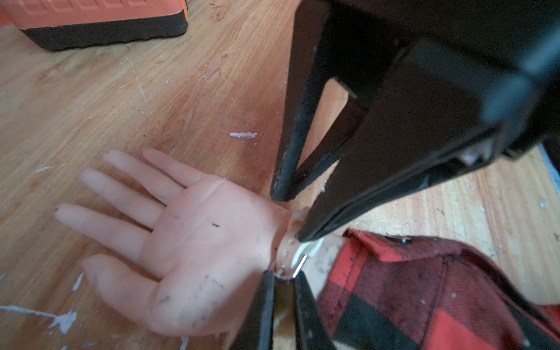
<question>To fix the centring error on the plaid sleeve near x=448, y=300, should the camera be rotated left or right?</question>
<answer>right</answer>
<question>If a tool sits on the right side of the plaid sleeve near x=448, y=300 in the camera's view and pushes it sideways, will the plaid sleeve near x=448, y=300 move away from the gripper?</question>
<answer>no</answer>
